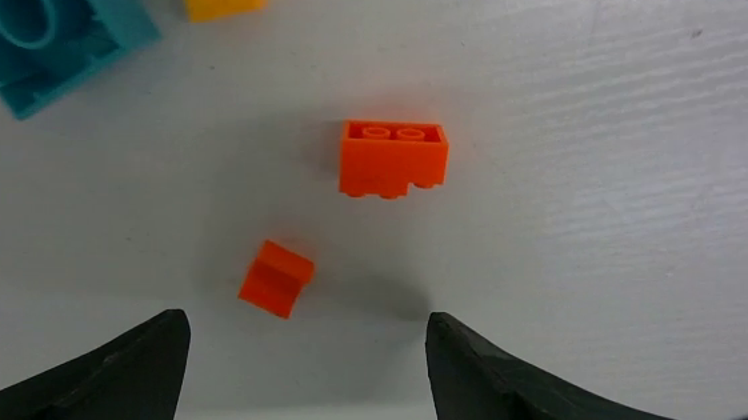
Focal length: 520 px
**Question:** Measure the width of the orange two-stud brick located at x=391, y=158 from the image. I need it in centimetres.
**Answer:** 2.4 centimetres

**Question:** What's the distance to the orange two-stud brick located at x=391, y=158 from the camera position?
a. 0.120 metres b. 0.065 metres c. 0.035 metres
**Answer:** a. 0.120 metres

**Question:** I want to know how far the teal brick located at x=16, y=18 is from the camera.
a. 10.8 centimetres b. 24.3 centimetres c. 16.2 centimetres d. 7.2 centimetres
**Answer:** a. 10.8 centimetres

